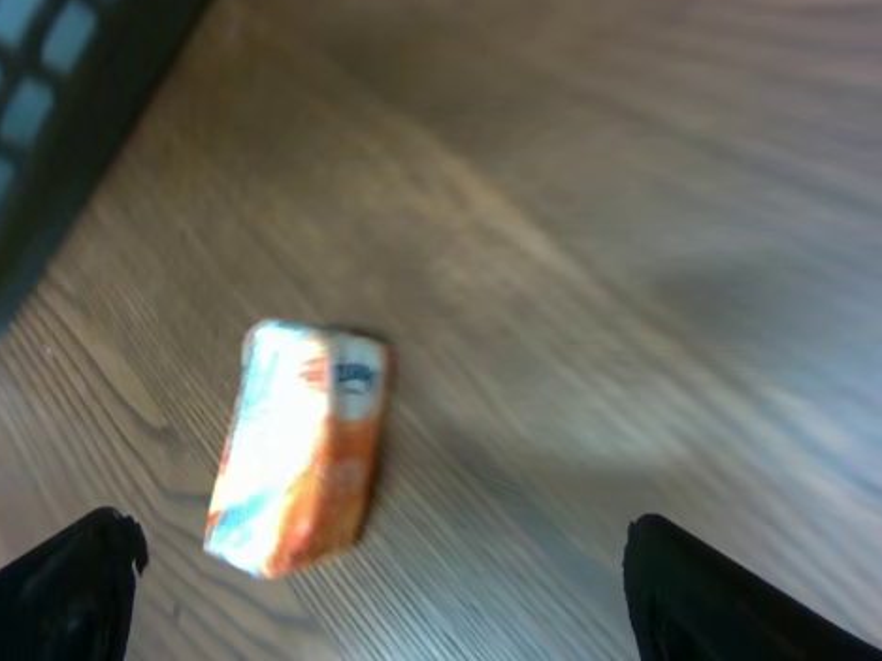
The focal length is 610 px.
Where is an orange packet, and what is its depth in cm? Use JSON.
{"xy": [296, 466], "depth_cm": 17.7}
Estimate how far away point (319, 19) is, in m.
0.258
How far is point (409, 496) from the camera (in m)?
0.212
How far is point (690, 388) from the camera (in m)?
0.178
